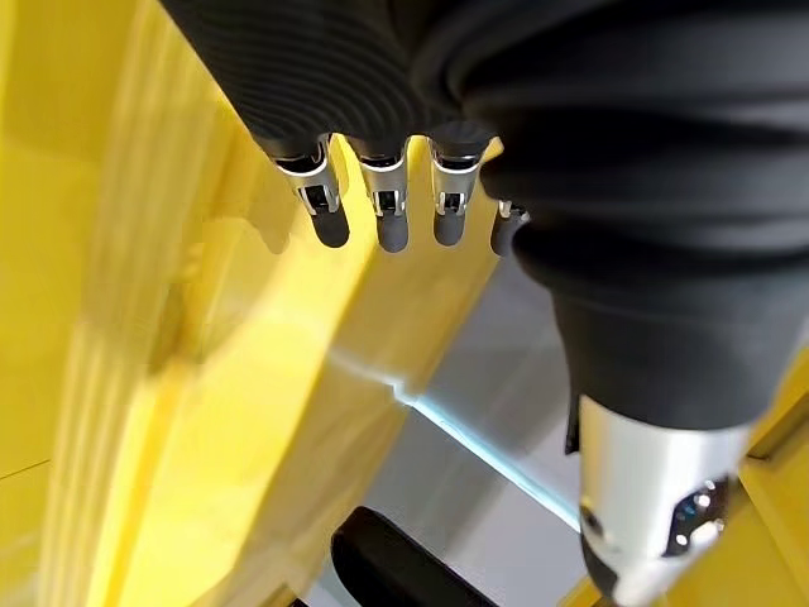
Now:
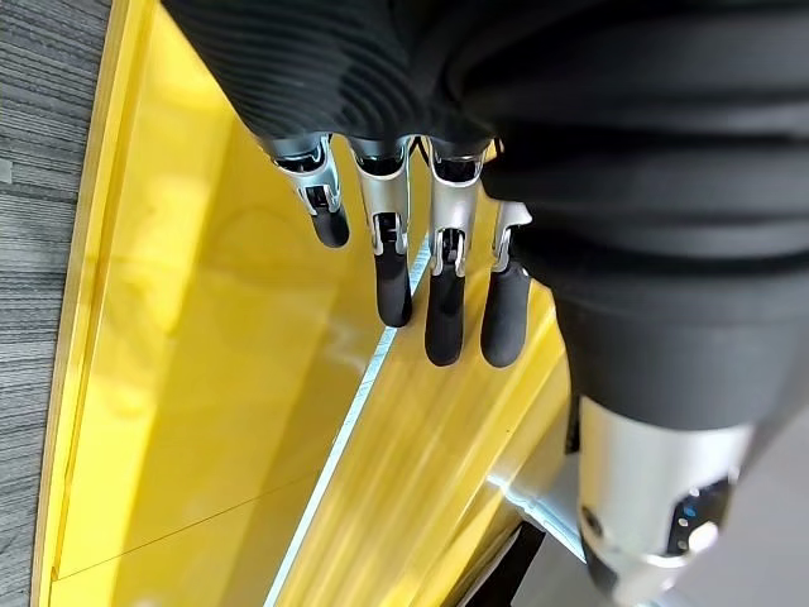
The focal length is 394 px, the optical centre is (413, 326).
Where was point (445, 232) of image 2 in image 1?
moved
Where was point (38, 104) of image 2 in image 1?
out of view
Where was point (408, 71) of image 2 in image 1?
on the gripper
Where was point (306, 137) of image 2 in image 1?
on the gripper
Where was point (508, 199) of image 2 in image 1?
on the gripper
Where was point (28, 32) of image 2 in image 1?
out of view
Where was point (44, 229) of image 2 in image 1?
out of view
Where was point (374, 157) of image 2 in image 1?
on the gripper
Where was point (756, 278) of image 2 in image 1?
on the gripper
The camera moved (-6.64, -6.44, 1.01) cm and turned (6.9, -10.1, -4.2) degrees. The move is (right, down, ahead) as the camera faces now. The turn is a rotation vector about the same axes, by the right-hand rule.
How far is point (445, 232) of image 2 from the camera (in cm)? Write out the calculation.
Match in image 1: it moved, so can't triangulate
Depth by eye ~ 12.5 cm
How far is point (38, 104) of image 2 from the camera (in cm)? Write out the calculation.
Match in image 1: out of view, so can't triangulate
Depth by eye ~ 48.7 cm
